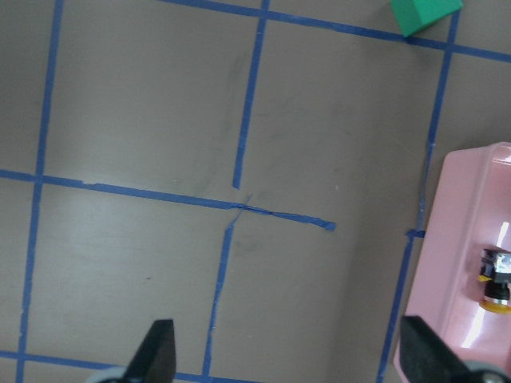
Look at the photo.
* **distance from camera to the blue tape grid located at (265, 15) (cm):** 44.5
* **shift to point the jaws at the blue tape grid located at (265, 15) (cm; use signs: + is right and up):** [-0.5, +24.0]
